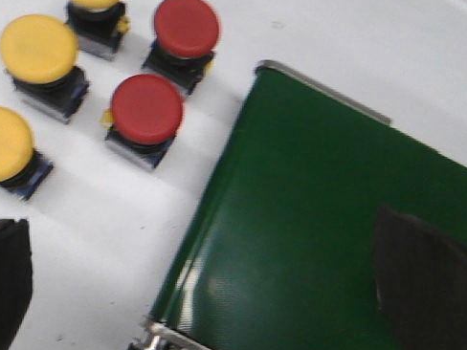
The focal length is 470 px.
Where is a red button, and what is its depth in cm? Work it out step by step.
Position in the image: (187, 27)
Endpoints: (154, 26), (218, 26)
Size in pixels = 218 − 154 = 64 px
Physical size ≈ 3.5 cm
Distance from the camera = focal length × physical size / size in pixels = 470 × 3.5 / 64 = 25.7 cm
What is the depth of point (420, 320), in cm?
8.4
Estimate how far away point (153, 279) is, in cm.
28.7
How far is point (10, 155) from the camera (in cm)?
22.2
